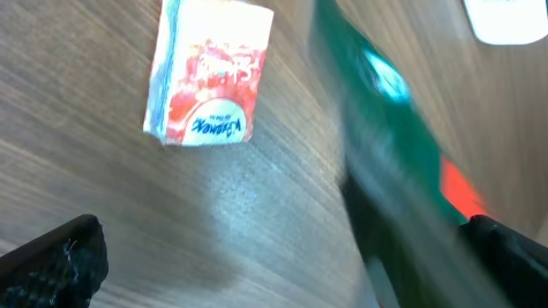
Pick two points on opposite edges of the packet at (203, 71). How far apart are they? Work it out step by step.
Real span ≈ 5.5 cm
Edges: (152, 63), (259, 80)
Span in the image = sqrt((259 - 152)^2 + (80 - 63)^2) = 108 px
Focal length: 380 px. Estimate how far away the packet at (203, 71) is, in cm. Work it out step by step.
Distance = focal length * real span / span in the image = 380 * 5.5 / 108 = 19.4 cm
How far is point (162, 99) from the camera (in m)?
0.178
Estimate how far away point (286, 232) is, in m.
0.292
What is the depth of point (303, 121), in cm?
27.3
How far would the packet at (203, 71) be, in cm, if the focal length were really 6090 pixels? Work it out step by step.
Distance = focal length * real span / span in the image = 6090 * 5.5 / 108 = 310.1 cm
